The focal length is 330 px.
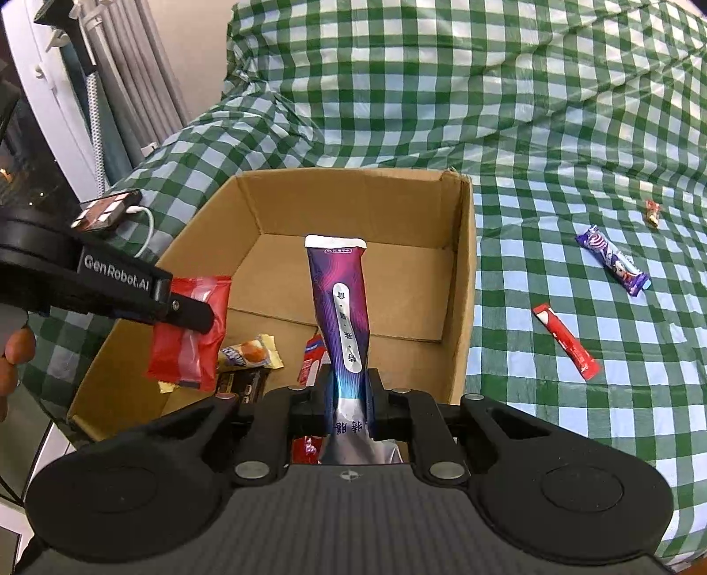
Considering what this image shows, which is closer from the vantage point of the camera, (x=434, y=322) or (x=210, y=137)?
(x=434, y=322)

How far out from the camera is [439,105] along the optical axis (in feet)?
1.65

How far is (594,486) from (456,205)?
320 mm

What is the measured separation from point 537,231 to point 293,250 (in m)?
0.34

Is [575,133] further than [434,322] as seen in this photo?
Yes

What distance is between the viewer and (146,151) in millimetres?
679

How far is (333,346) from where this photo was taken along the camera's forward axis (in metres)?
0.13

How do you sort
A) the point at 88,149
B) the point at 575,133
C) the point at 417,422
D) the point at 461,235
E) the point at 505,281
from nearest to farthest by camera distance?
1. the point at 417,422
2. the point at 461,235
3. the point at 505,281
4. the point at 575,133
5. the point at 88,149

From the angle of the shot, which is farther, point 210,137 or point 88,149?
point 88,149

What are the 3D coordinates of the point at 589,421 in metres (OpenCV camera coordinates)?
(0.228, 0.120, 0.237)

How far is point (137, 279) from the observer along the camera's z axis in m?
0.13

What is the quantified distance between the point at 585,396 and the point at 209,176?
0.54 m

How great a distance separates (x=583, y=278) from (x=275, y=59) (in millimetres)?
664

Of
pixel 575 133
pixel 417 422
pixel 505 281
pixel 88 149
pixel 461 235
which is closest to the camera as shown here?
pixel 417 422

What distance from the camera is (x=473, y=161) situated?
1.693ft

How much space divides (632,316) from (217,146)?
0.63 metres

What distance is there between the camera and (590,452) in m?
0.05

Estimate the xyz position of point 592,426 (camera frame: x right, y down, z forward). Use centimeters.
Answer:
(23.0, 12.4, 23.3)

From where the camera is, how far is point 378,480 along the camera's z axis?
5.4 cm

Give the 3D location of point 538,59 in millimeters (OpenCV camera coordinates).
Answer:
(325, -409, 390)

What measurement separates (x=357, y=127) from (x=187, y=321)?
0.54 metres

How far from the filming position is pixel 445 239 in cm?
36.9

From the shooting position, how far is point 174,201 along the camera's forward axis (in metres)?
0.37
